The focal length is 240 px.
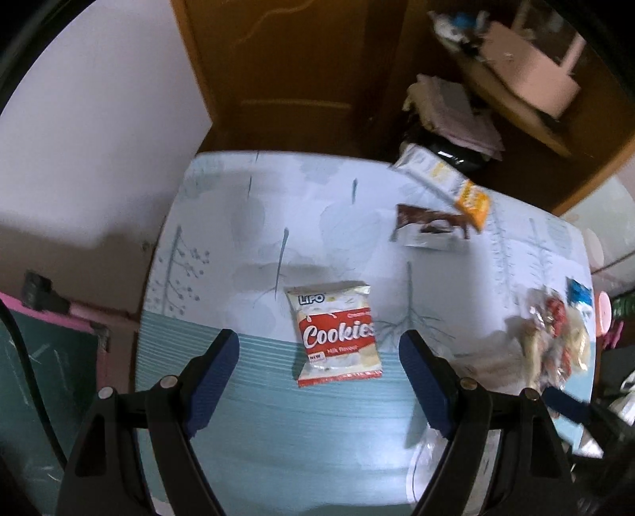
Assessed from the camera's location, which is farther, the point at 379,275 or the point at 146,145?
the point at 146,145

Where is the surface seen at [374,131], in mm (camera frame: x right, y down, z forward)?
(274, -651, 1001)

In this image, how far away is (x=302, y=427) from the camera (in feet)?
0.553

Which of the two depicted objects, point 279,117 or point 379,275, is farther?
point 279,117

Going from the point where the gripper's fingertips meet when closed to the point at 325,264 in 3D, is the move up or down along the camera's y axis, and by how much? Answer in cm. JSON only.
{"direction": "up", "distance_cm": 3.9}

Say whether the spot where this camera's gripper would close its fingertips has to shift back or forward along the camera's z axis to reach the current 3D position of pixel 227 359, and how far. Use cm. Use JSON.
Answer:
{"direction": "back", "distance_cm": 3.2}

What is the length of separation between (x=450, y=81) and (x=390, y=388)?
0.996 m

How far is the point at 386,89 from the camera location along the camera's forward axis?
0.772 meters

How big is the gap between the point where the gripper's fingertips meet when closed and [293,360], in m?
0.069

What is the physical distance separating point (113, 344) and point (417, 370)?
0.610 m

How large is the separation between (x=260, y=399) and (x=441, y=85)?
3.191 ft

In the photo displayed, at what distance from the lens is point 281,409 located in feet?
0.568

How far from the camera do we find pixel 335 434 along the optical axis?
0.548ft

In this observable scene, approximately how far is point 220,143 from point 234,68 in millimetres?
421

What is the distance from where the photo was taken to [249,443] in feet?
0.533

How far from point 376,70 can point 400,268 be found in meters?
0.941

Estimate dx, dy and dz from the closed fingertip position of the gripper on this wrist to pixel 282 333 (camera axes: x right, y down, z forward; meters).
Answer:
(-0.027, 0.017, 0.061)

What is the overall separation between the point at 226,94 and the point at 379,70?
2.279ft

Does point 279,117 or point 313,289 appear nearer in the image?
point 313,289

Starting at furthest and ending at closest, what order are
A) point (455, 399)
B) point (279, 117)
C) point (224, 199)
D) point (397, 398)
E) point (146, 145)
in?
point (279, 117) > point (146, 145) > point (224, 199) > point (397, 398) > point (455, 399)

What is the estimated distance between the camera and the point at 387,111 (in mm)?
864

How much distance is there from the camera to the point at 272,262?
0.210m

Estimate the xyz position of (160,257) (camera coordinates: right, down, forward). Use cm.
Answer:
(-15.6, -1.2, 20.9)

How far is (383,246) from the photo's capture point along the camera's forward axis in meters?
0.215

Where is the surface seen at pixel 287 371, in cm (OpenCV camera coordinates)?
(-2.2, 8.2, 18.3)

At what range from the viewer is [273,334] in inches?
7.53

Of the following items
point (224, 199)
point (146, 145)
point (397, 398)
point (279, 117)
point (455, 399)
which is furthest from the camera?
point (279, 117)
